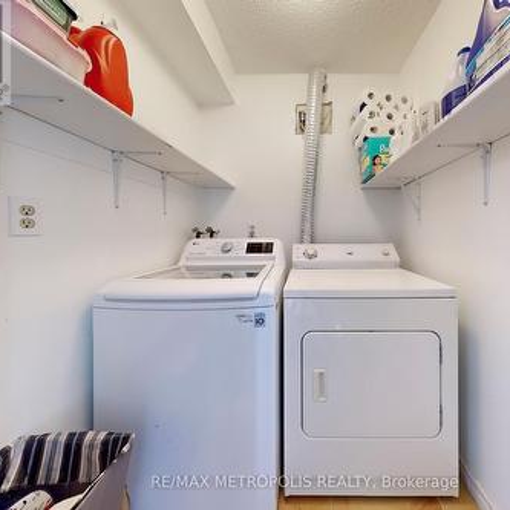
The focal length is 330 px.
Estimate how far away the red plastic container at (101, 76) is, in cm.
109.7
